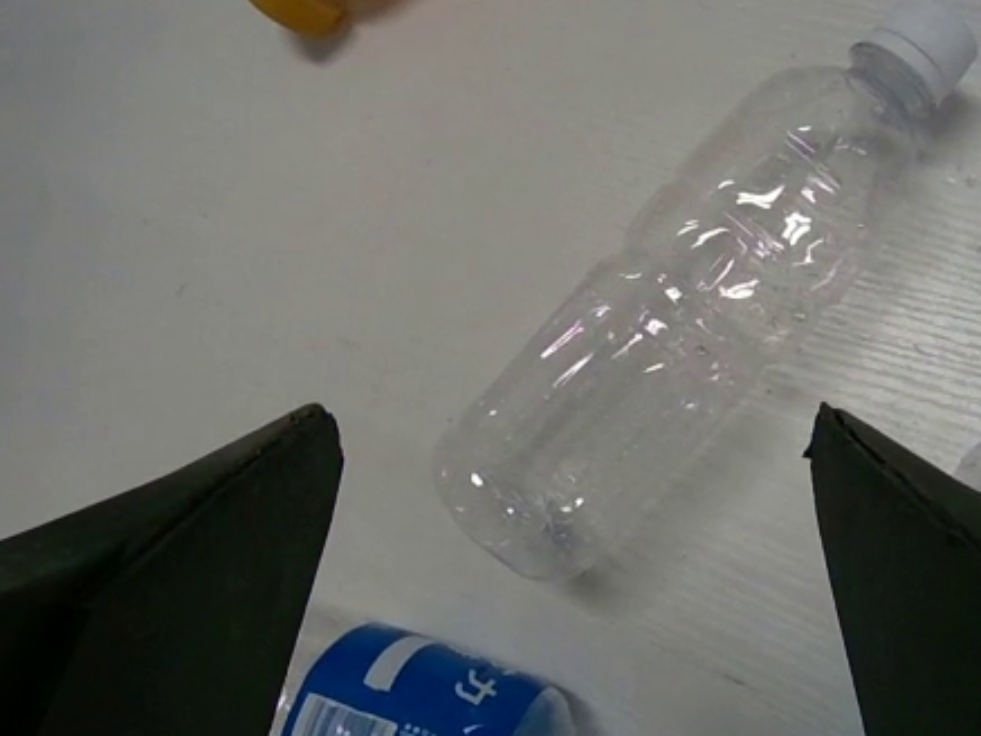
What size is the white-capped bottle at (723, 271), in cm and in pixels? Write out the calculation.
Real size ≈ 21.0 cm
Endpoints: (482, 546), (951, 14)
Apparent size = sqrt((951 - 482)^2 + (546 - 14)^2) = 709 px
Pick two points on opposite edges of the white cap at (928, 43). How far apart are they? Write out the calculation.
Real size ≈ 2.8 cm
Endpoints: (892, 12), (961, 72)
Apparent size = sqrt((961 - 892)^2 + (72 - 12)^2) = 91 px
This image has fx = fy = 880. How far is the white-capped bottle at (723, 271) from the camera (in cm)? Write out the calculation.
Distance = focal length * real size / apparent size = 880 * 21.0 / 709 = 26.1 cm
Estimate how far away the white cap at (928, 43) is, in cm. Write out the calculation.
Distance = focal length * real size / apparent size = 880 * 2.8 / 91 = 27.1 cm
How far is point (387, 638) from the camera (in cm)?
28.4
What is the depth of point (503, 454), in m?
0.26
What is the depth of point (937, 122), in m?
0.29
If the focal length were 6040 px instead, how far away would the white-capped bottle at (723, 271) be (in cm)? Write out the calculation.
Distance = focal length * real size / apparent size = 6040 * 21.0 / 709 = 178.9 cm
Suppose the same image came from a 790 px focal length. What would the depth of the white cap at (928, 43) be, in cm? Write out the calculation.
Distance = focal length * real size / apparent size = 790 * 2.8 / 91 = 24.3 cm
